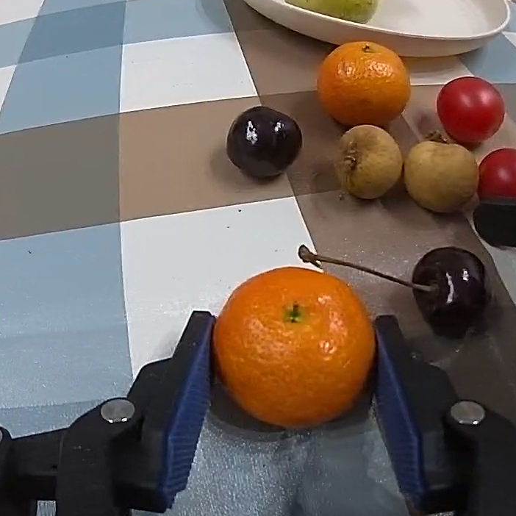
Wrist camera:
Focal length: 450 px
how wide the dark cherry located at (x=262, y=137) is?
1.0 inches
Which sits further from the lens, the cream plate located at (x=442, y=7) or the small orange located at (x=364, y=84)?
the cream plate
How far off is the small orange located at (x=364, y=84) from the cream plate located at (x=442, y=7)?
6.8 inches
